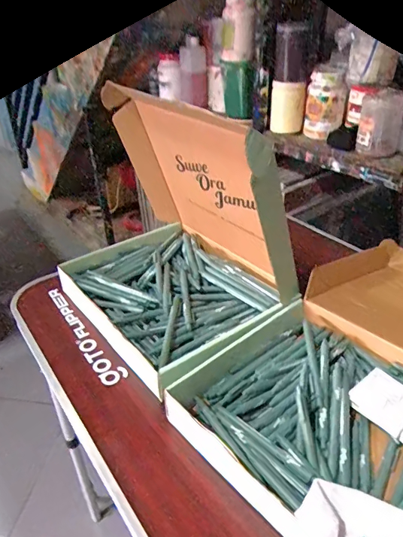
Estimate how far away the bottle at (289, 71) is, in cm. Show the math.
Edges: (293, 22), (286, 134)
Physical span ≈ 28.1 cm
Span in pixels = √((293 − 286)² + (134 − 22)²) = 112 px
Focal length ≈ 430 px
Distance = focal length × physical span / span in pixels = 430 × 28.1 / 112 = 107.9 cm
